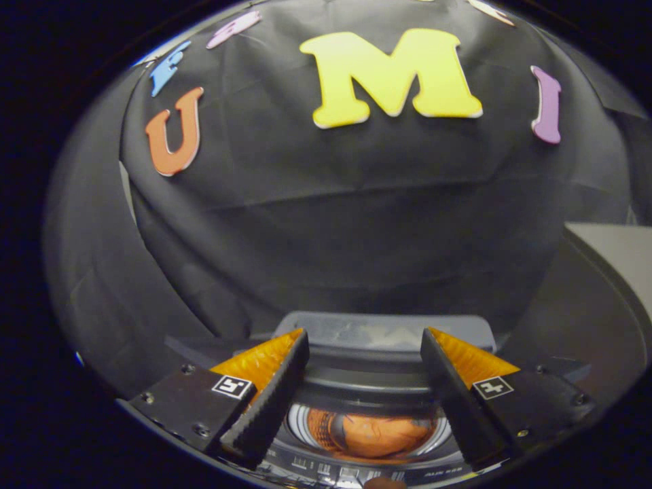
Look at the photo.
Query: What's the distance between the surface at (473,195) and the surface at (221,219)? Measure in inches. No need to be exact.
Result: It comes to 22 in.
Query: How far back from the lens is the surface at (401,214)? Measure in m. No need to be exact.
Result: It's about 0.38 m away.
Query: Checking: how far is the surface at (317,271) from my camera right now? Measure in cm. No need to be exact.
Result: It's roughly 51 cm from the lens.
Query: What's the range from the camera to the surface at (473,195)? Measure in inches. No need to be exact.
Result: I'd say 13 in.
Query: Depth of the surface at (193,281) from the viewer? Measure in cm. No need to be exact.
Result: I'd estimate 59 cm.
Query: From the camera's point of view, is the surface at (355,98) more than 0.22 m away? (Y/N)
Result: Y.
